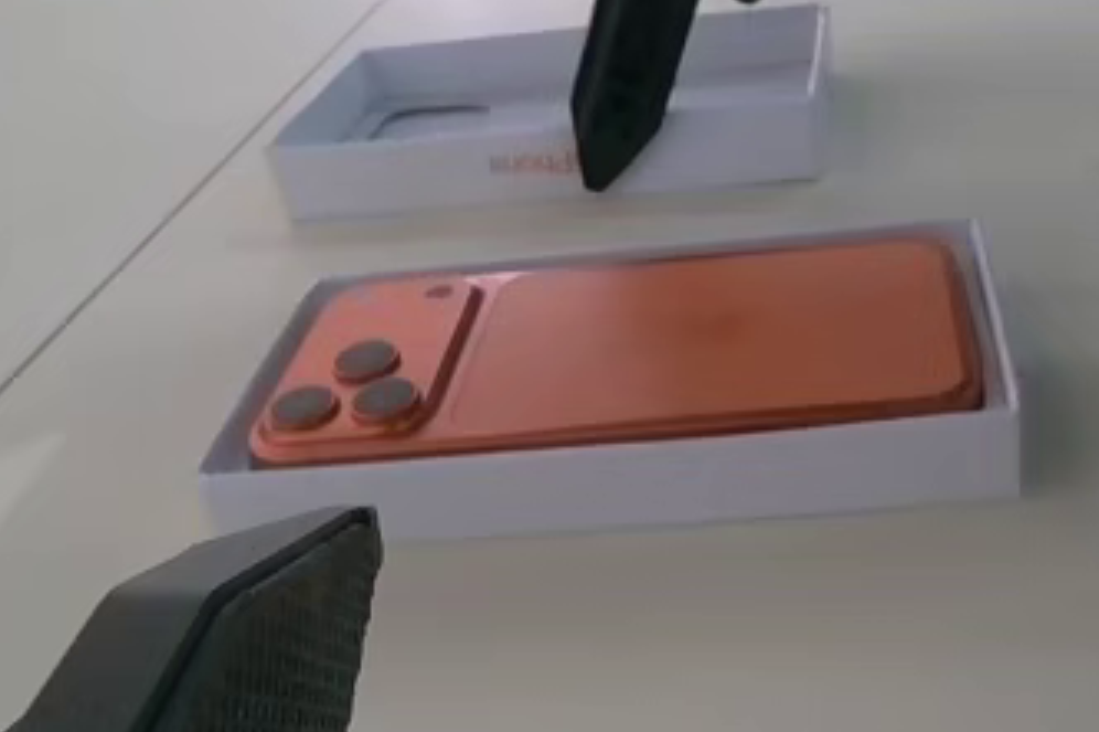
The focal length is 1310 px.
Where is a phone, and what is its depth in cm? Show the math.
Pixel: (815, 332)
Endpoints: (280, 379), (973, 323)
Apparent span = sqrt((973 - 280)^2 + (379 - 323)^2) = 695 px
True span ≈ 15.5 cm
Depth = focal length * true span / apparent span = 1310 * 15.5 / 695 = 29.2 cm
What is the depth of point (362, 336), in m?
0.306
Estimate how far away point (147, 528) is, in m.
0.307
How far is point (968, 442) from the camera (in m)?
0.257
